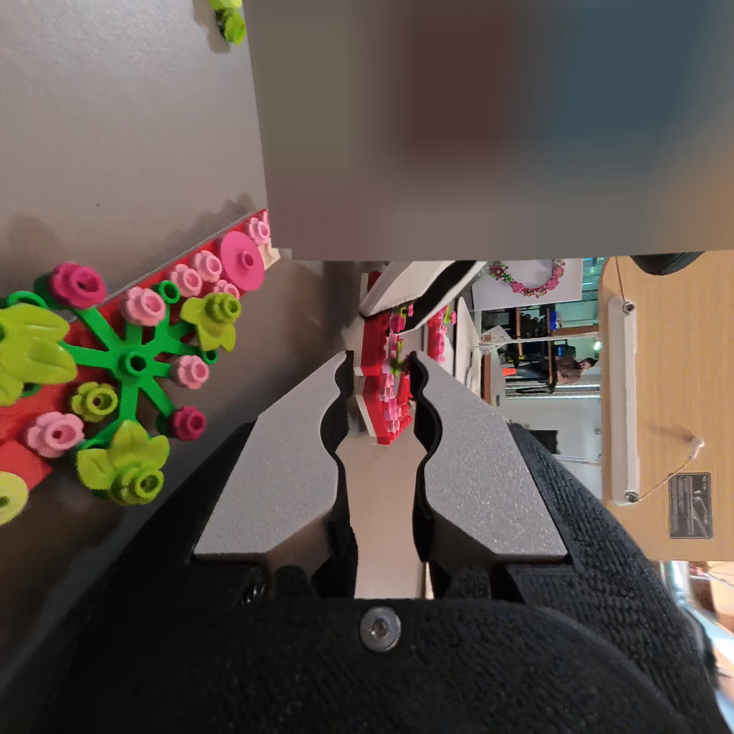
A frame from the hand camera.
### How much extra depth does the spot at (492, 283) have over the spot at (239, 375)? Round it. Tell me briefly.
Something like 38 cm.

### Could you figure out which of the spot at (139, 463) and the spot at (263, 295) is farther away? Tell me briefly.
The spot at (263, 295), by depth.

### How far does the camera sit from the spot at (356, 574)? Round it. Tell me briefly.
Roughly 17 cm from the viewpoint.

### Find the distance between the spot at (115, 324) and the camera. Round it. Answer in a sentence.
That's 7 cm.

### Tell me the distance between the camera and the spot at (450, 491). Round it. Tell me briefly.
Somewhere near 7 cm.

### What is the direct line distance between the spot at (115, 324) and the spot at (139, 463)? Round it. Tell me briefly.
3 cm or so.

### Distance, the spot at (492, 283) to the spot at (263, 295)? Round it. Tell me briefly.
Close to 43 cm.

